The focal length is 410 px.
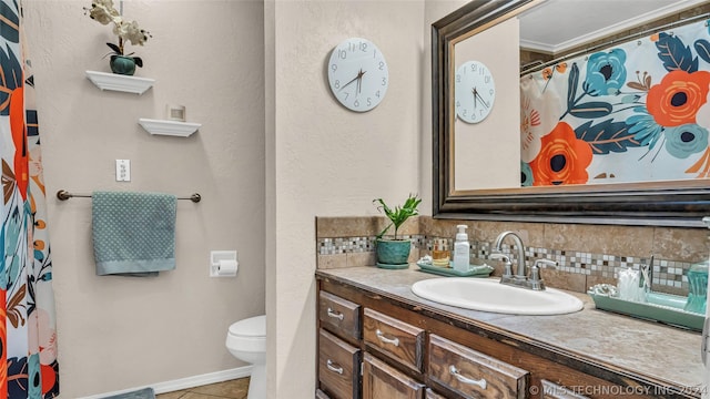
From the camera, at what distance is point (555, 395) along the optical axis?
2.59 feet

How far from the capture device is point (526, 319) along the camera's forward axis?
0.97 metres

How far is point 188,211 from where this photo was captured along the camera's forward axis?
8.07 feet

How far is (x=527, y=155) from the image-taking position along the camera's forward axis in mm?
1474

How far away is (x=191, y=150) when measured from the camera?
247 centimetres

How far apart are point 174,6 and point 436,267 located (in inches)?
84.3

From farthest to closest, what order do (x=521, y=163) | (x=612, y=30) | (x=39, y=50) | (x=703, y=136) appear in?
1. (x=39, y=50)
2. (x=521, y=163)
3. (x=612, y=30)
4. (x=703, y=136)

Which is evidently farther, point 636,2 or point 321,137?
point 321,137

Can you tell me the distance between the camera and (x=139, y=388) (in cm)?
234

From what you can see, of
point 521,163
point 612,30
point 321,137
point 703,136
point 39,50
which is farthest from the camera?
point 39,50

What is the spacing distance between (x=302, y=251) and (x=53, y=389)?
4.42ft

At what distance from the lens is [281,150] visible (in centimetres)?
167

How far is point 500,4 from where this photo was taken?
5.15 feet

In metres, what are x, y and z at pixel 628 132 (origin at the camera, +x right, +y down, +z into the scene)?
(0.79, -0.19, 1.18)

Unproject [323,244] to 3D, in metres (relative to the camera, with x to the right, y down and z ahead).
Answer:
(-0.13, 0.19, 1.74)

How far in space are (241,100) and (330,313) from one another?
1.61 metres

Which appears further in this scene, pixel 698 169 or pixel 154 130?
pixel 154 130

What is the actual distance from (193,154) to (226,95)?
1.41 feet

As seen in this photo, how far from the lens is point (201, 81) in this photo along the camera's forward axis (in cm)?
249

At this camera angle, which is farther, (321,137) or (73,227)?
(73,227)

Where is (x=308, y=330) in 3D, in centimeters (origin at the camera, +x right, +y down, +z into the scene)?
(-20, 56, 173)

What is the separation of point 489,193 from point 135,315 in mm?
2047

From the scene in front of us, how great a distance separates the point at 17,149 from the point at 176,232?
1.10 metres
